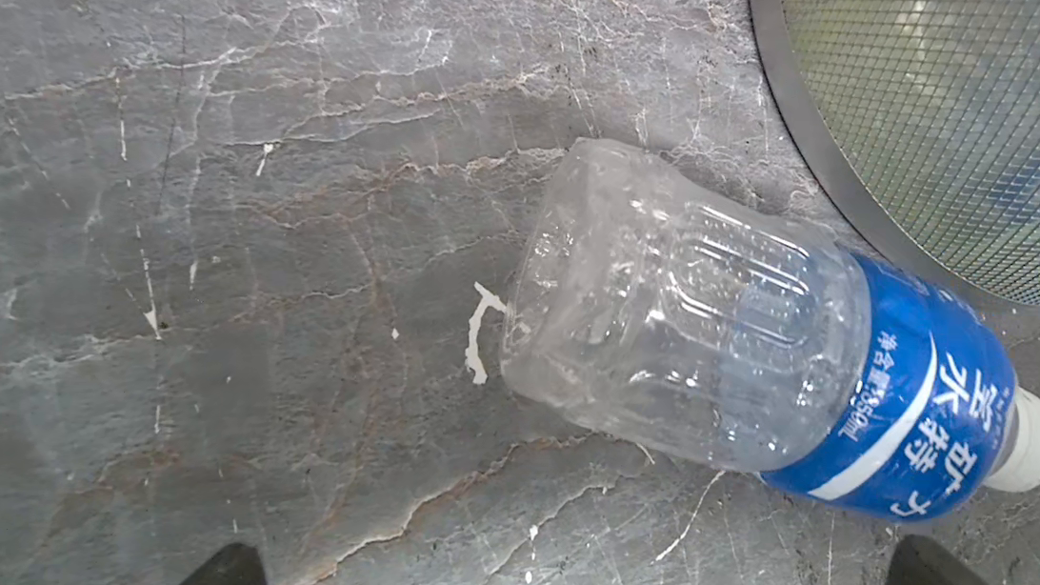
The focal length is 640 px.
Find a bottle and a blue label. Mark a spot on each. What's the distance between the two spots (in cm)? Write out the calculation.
Bottle: pixel (806, 408), depth ≈ 14.8 cm
Blue label: pixel (908, 452), depth ≈ 14.8 cm
Gap in the image plane ≈ 2.6 cm
Depth gap = 14.8 - 14.8 = 0.0 cm
Distance = √(gap in the image plane² + depth gap²) = √(2.6² + 0.0²) = 2.6 cm
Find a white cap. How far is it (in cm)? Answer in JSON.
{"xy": [1029, 463], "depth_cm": 17.6}
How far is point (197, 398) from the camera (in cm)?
14.5
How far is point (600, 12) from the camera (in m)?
0.22
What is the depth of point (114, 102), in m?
0.15
